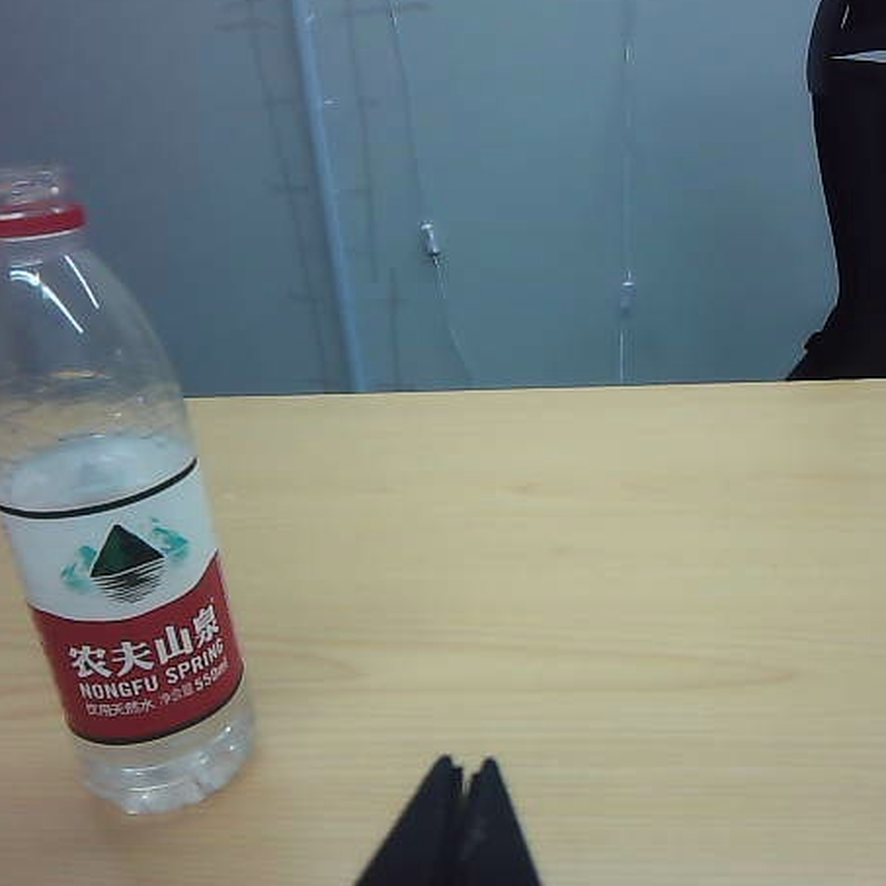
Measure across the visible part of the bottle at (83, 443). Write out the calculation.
Physical span ≈ 22.6 cm
Edges: (15, 168), (175, 806)
Span in pixels = √((175 - 15)² + (806 - 168)²) = 658 px
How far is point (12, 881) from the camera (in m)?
0.308
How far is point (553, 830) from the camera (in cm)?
31.6
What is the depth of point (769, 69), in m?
1.710
